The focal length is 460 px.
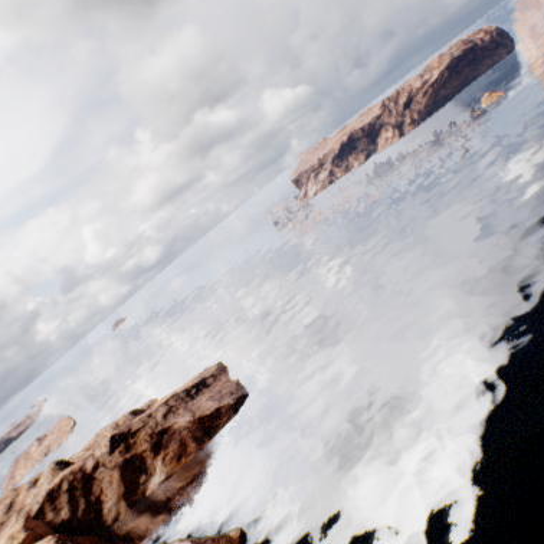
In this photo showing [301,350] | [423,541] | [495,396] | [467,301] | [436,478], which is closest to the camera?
[423,541]

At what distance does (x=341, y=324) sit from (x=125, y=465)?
39.8 metres

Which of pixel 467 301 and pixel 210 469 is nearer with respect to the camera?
pixel 467 301

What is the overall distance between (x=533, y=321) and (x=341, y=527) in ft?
86.5

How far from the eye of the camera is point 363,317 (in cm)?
7005

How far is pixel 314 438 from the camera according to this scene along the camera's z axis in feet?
173

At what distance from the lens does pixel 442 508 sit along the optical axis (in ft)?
112

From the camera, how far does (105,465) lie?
70809 millimetres

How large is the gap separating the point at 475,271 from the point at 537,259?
320 inches

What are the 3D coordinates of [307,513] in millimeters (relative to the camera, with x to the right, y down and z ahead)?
(3362, 23113, 43501)

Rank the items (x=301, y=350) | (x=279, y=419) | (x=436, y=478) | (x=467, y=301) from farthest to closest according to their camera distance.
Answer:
(x=301, y=350), (x=279, y=419), (x=467, y=301), (x=436, y=478)

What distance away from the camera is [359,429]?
159 feet

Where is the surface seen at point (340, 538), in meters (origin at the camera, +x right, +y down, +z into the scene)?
(5.75, 22.58, 38.34)

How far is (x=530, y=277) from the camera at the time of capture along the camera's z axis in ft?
166

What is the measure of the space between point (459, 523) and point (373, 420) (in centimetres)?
1612

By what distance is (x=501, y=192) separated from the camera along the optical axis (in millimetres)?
73953

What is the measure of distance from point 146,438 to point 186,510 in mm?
16313

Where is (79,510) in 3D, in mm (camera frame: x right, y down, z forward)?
(-29154, 36323, 69404)

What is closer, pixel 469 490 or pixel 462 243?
pixel 469 490

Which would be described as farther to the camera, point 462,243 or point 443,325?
point 462,243

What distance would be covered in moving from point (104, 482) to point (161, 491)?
33.0ft

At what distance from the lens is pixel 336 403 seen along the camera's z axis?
55.7 metres

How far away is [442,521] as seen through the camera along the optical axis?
110 ft
